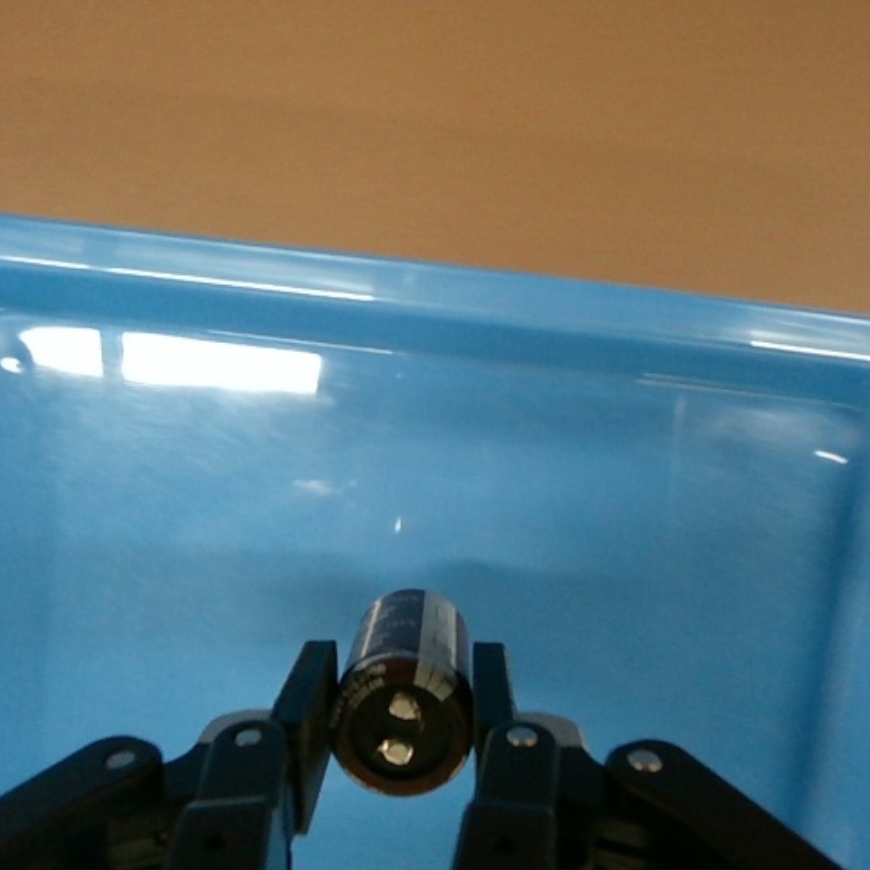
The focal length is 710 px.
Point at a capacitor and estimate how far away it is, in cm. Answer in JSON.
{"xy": [401, 715], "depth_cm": 13.1}
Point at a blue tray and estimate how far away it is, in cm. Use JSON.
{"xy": [156, 457], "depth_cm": 21.6}
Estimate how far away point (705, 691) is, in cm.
22.9
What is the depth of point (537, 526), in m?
0.222
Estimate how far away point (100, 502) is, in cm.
21.7
